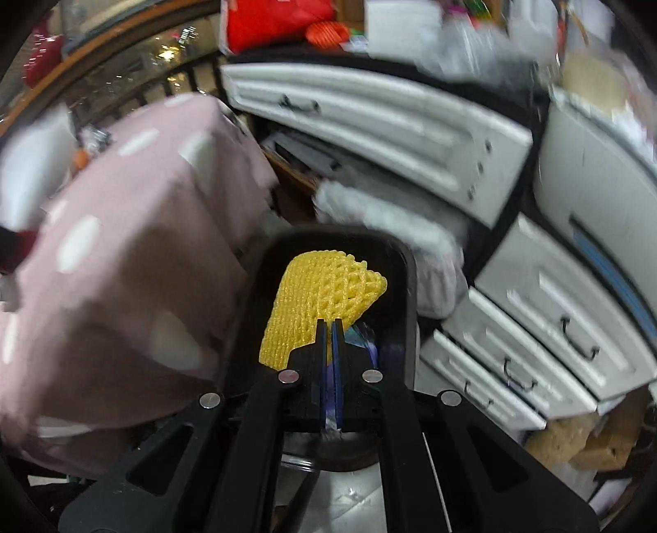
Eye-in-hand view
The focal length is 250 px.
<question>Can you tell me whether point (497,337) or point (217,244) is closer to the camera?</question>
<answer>point (217,244)</answer>
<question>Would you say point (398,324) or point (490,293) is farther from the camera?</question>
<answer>point (490,293)</answer>
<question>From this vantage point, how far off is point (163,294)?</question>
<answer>0.167 metres</answer>
